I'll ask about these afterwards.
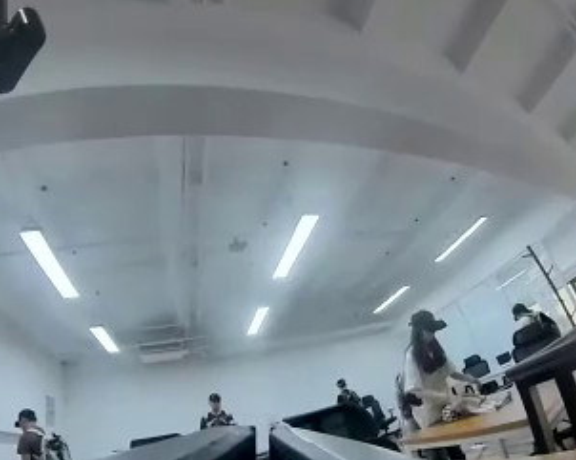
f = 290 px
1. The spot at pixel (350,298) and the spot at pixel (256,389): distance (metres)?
Approx. 3.11 m.
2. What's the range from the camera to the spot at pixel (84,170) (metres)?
Approx. 2.48 m.
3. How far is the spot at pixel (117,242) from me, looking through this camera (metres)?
Approx. 3.14 m.
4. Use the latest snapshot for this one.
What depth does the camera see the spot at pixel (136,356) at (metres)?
Approx. 5.31 m.
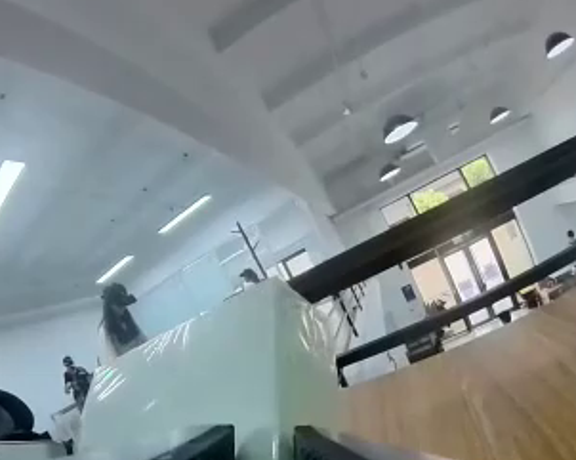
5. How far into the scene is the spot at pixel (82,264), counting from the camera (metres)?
Approx. 5.59 m.
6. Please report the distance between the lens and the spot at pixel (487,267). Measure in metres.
Approx. 7.51 m.
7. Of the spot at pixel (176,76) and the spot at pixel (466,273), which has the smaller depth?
The spot at pixel (176,76).
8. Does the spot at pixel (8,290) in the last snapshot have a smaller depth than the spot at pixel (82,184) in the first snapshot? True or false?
False.
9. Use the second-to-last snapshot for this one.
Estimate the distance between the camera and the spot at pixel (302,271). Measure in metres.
Approx. 5.55 m.
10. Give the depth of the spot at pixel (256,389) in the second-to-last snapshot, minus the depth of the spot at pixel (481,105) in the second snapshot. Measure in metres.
-0.86 m.
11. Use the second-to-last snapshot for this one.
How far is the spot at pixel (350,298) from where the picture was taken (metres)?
Approx. 6.86 m.
